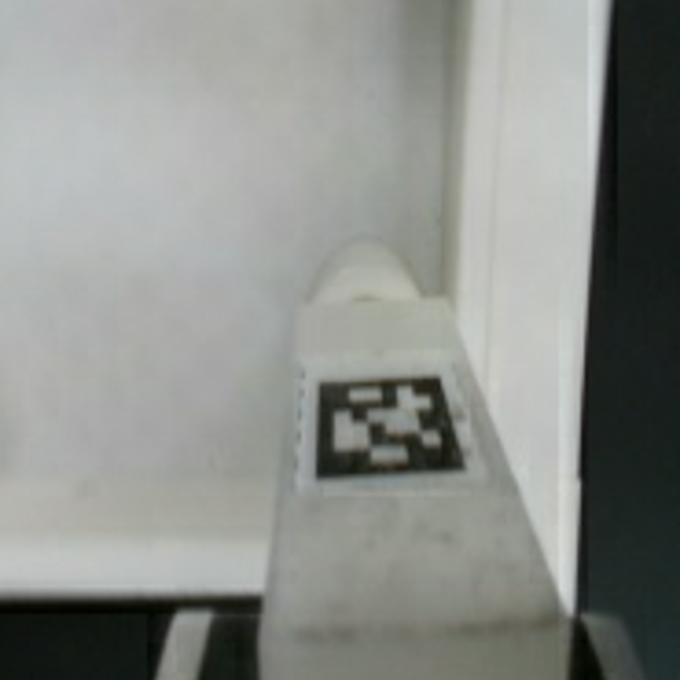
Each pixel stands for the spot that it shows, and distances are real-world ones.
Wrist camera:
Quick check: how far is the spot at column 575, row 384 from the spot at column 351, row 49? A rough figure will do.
7 centimetres
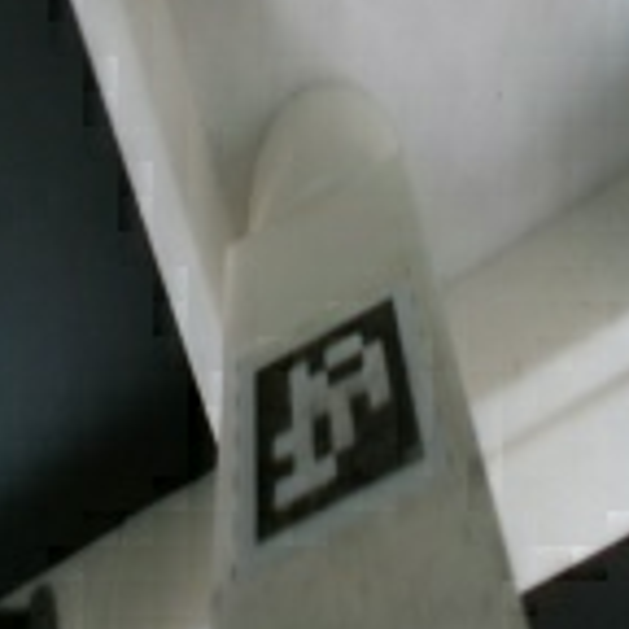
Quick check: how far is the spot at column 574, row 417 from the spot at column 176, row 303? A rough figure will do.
7 centimetres
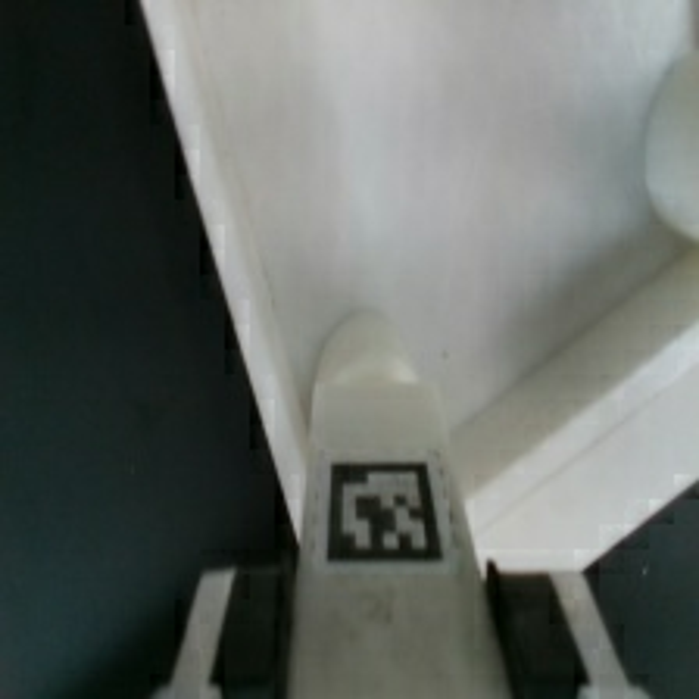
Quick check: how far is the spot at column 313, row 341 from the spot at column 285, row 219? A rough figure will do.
2 centimetres
